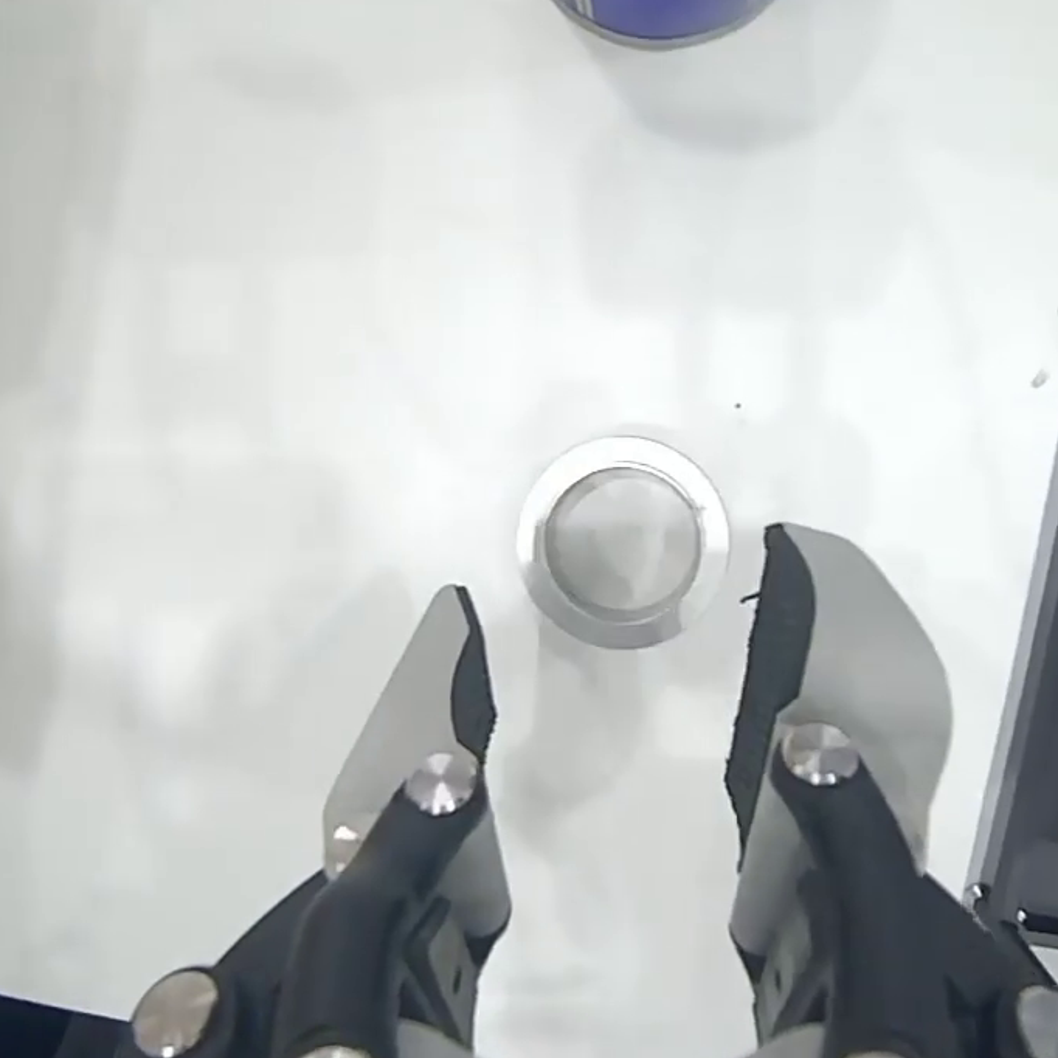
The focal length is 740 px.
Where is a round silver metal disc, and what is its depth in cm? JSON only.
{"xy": [624, 537], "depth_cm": 17.9}
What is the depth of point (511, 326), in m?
0.172
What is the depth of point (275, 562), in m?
0.186
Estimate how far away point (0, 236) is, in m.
0.176
